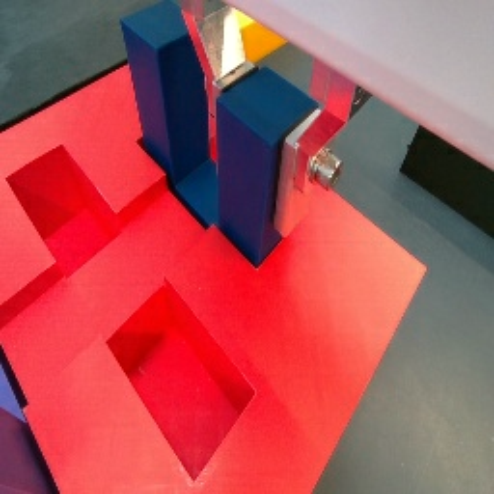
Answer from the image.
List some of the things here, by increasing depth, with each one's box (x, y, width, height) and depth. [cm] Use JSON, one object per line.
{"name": "red block with slots", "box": [0, 68, 425, 426], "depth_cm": 17.2}
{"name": "yellow plastic part", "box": [237, 12, 49, 50], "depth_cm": 33.6}

